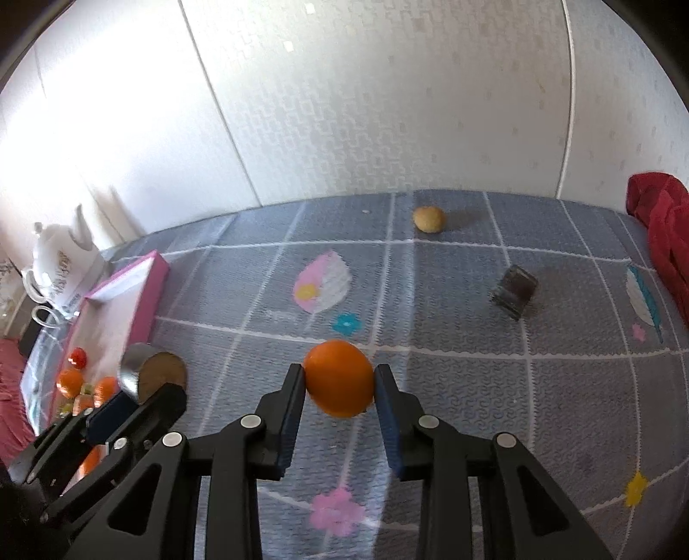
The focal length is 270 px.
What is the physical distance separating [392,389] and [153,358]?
0.370 ft

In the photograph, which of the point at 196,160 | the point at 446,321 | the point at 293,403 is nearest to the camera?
the point at 293,403

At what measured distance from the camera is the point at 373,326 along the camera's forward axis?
0.181 meters

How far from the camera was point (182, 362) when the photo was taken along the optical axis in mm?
122

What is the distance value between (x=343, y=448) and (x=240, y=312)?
0.462 ft

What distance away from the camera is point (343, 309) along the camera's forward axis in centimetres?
19.6

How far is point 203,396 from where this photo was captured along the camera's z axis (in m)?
0.172

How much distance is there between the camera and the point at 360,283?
8.21 inches

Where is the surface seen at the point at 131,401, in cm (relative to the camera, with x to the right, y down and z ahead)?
(-11.7, 5.6, 10.7)

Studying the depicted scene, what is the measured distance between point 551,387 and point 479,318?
0.071 meters

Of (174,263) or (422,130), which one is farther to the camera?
(174,263)

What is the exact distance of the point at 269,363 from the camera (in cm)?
18.0

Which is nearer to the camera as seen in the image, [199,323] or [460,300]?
[460,300]

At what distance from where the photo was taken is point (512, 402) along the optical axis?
0.407 feet

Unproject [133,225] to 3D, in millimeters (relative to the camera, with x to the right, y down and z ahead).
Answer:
(-418, -153, 402)

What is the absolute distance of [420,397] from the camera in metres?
0.142

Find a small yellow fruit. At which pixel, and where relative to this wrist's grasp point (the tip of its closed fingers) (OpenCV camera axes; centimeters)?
[429,218], offset (7.8, -10.9, 8.5)

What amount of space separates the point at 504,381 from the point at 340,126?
0.275 metres
